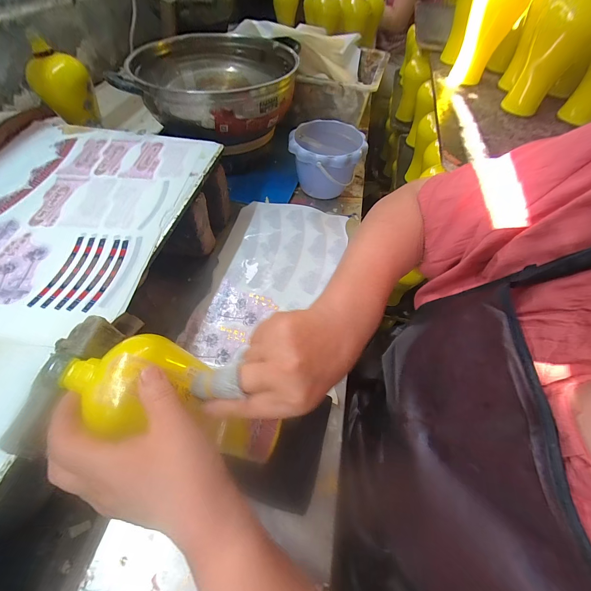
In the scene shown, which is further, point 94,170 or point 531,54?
point 531,54

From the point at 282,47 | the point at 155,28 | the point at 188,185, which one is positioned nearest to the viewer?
the point at 188,185

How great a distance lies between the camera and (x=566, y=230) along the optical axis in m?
0.19

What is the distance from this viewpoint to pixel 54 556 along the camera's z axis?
29.5 cm

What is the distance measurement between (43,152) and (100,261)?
313 millimetres

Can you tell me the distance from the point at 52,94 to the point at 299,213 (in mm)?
528

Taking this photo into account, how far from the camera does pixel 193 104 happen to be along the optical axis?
500 millimetres

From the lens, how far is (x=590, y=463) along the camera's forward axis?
141mm

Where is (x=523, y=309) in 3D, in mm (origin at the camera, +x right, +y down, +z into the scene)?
(165, 10, 207)

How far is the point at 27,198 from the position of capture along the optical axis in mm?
422

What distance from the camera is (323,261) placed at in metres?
0.54

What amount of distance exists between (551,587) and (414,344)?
0.536ft

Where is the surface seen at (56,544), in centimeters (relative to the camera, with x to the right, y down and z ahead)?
(-25.0, 26.1, 29.9)

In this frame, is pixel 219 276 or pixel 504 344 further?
pixel 219 276

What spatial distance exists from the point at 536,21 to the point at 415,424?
712 mm

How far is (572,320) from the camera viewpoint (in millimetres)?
182

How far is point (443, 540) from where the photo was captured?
0.687 feet

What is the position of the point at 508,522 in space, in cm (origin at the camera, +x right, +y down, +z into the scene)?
(12.8, 13.7, 17.2)

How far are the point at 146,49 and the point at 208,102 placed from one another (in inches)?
10.40

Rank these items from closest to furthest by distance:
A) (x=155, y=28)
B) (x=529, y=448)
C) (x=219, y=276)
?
(x=529, y=448) → (x=219, y=276) → (x=155, y=28)

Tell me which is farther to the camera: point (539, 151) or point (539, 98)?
point (539, 98)

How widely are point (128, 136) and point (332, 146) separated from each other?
424 millimetres

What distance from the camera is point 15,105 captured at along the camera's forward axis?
0.75 meters
